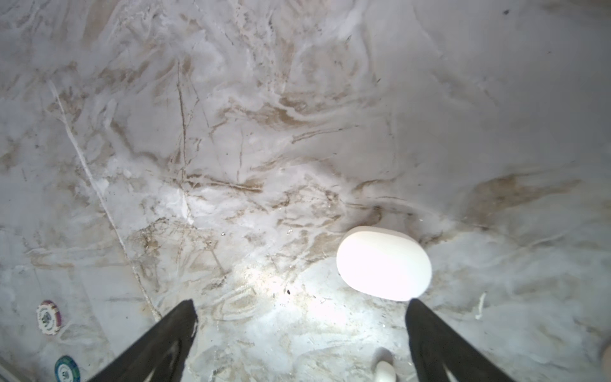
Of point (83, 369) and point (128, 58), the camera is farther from point (83, 369).
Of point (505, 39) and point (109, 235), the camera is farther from point (109, 235).
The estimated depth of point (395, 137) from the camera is 6.2 inches.
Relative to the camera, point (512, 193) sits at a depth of 5.5 inches.
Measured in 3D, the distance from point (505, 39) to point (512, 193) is 3.7 inches.
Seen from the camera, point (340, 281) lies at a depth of 6.8 inches.
